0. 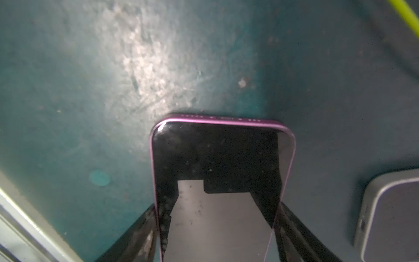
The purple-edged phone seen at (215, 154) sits 0.043 metres from the gripper's fingertips.
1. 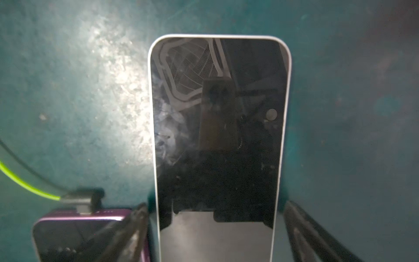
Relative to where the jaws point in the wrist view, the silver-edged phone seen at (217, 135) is 0.045 metres up.
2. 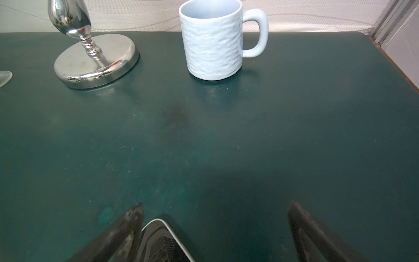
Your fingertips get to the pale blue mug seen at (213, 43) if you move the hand 0.002 metres to the left, 0.096 metres up and 0.190 metres forward.
